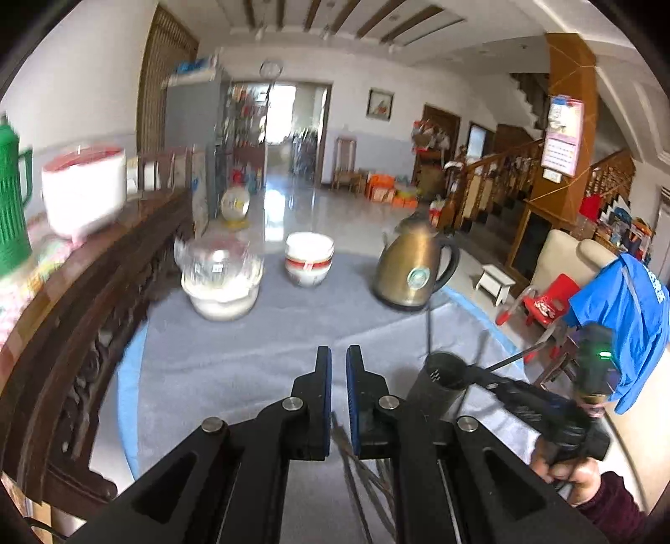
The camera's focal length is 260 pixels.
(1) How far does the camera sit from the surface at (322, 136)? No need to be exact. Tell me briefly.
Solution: 13 ft.
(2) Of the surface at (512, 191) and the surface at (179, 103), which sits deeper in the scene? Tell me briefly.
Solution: The surface at (512, 191), it's more distant.
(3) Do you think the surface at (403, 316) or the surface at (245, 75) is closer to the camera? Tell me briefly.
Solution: The surface at (403, 316).
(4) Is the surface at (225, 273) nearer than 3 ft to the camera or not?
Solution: yep
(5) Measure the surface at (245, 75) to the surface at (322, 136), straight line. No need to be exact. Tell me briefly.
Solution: Approximately 6 ft.
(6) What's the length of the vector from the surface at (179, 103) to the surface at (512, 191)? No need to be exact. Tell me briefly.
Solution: It's about 14 ft.
